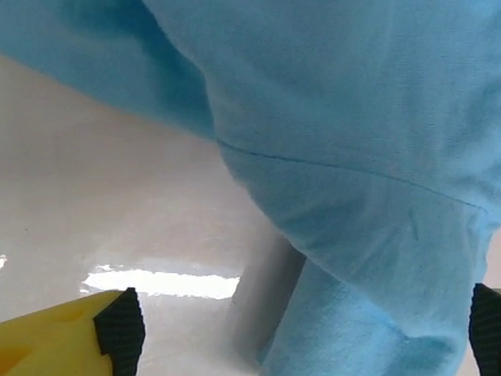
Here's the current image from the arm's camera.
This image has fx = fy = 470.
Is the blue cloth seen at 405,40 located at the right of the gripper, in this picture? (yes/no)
Yes
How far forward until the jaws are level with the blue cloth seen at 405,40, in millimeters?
Approx. 68 mm
